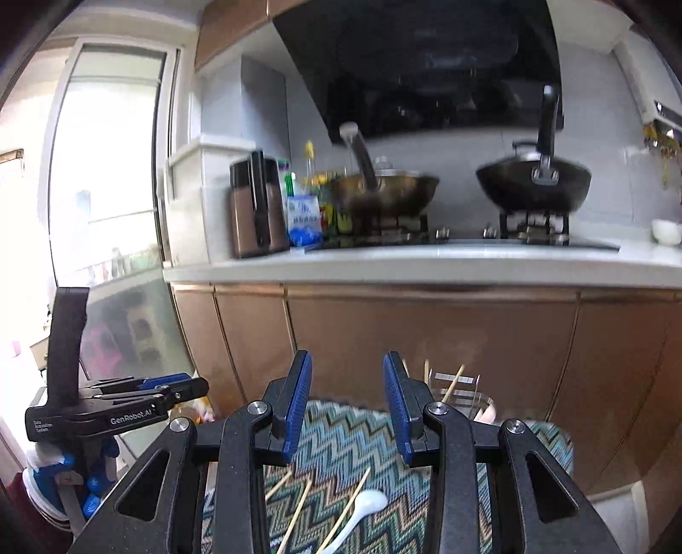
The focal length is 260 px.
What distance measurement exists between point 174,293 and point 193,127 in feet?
2.267

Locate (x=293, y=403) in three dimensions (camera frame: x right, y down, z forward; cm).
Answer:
(-1.8, 3.8, 8.2)

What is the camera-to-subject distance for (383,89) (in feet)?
2.197

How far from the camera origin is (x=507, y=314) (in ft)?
1.195

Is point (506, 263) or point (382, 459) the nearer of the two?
point (506, 263)

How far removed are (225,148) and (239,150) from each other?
0.055 metres

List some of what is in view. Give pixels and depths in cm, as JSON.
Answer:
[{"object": "counter", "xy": [426, 266], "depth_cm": 39.5}]

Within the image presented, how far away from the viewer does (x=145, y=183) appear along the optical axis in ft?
2.558

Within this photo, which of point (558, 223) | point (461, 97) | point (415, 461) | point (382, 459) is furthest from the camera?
point (461, 97)

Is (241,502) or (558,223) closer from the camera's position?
(241,502)

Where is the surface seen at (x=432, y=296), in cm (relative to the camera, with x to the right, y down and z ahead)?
(13.7, 1.1, 41.0)

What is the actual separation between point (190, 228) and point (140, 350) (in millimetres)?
625

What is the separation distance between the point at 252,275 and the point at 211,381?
0.523m

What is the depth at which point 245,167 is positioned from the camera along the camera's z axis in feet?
1.809

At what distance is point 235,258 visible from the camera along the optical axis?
0.655 meters

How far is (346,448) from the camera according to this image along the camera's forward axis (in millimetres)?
431

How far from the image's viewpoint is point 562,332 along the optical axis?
32.6cm

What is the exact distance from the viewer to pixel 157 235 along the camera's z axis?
868mm
